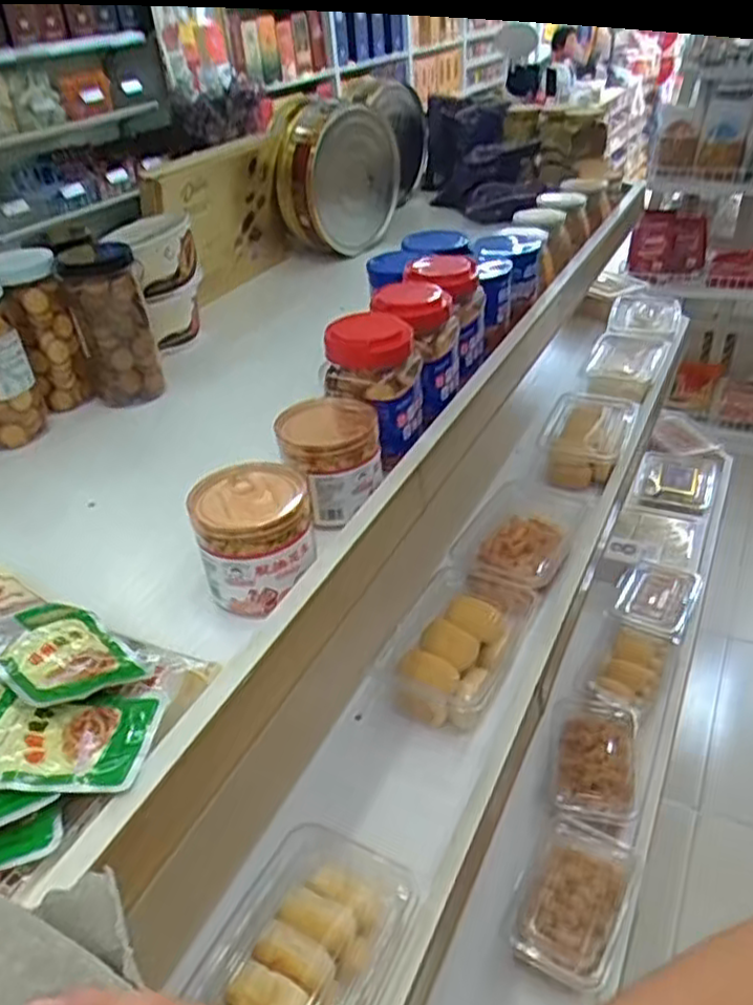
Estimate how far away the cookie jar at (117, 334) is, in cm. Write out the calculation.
Edge pixels: (89, 241), (133, 405)
Physical size ≈ 23.1 cm
Apparent size = √((133 − 89)² + (405 − 241)²) = 170 px
Focal length ≈ 750 px
Distance from the camera = focal length × physical size / apparent size = 750 × 23.1 / 170 = 101.9 cm
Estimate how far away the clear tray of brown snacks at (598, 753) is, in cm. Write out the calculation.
Edge pixels: (593, 700), (593, 818)
Physical size ≈ 18.9 cm
Apparent size = 818 − 700 = 118 px
Distance from the camera = focal length × physical size / apparent size = 750 × 18.9 / 118 = 120.1 cm
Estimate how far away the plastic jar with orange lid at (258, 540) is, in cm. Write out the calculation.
Edge pixels: (252, 461), (252, 618)
Physical size ≈ 13.7 cm
Apparent size = 618 − 461 = 157 px
Distance from the camera = focal length × physical size / apparent size = 750 × 13.7 / 157 = 65.4 cm
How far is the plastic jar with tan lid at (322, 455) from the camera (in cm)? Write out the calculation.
Edge pixels: (327, 396), (327, 529)
Physical size ≈ 13.5 cm
Apparent size = 529 − 396 = 133 px
Distance from the camera = focal length × physical size / apparent size = 750 × 13.5 / 133 = 76.1 cm
